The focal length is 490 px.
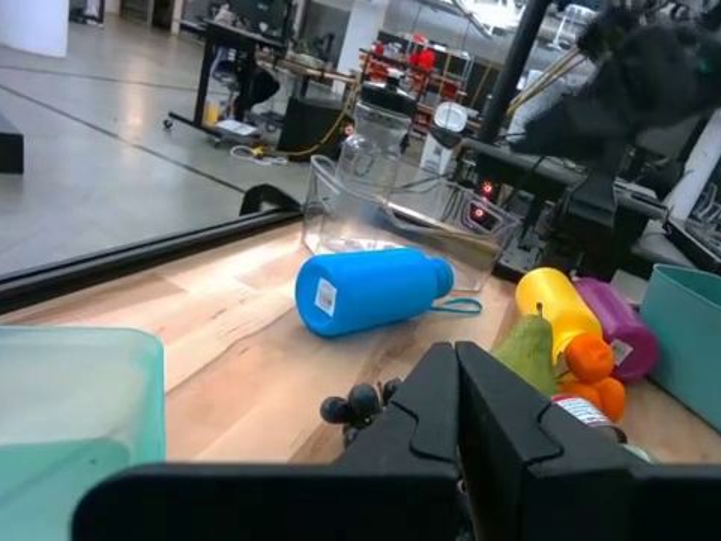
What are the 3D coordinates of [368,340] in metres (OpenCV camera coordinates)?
(0.009, 0.066, 0.461)

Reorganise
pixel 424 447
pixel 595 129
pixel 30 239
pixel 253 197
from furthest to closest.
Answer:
pixel 30 239
pixel 253 197
pixel 595 129
pixel 424 447

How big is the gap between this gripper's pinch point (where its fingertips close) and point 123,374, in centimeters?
24.2

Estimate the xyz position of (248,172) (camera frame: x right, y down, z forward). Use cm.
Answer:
(-80.9, -72.3, 368.3)

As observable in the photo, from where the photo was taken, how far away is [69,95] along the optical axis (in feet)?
13.808

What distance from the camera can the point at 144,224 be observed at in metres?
2.545

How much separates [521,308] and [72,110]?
4257 millimetres

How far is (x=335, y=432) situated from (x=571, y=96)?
0.317 m

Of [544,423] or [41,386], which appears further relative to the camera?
[41,386]

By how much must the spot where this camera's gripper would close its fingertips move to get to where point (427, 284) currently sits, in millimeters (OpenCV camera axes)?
(48, -5, 389)

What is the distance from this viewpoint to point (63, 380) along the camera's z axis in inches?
11.15

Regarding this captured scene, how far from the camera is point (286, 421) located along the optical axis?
333mm

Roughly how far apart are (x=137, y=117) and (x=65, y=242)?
91.72 inches

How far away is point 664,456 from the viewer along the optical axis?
41.2 cm

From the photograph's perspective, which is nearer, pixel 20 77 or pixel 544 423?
pixel 544 423

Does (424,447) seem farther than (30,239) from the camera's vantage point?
No

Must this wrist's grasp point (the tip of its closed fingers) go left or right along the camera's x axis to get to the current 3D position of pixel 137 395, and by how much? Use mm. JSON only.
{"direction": "left", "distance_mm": 150}

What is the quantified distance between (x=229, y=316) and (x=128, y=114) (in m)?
4.363

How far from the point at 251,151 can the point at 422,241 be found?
3.859 m

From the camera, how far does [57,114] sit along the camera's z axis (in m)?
3.786

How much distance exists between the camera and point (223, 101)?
462.3 centimetres

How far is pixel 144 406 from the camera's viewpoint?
28.9 centimetres

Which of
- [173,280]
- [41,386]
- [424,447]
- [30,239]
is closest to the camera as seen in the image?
[424,447]

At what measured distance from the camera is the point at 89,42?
18.316 ft

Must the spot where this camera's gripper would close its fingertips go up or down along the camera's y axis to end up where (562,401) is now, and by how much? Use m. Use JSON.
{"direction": "down", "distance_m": 0.061}

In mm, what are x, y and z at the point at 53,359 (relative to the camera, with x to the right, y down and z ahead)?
(-162, 48, 275)
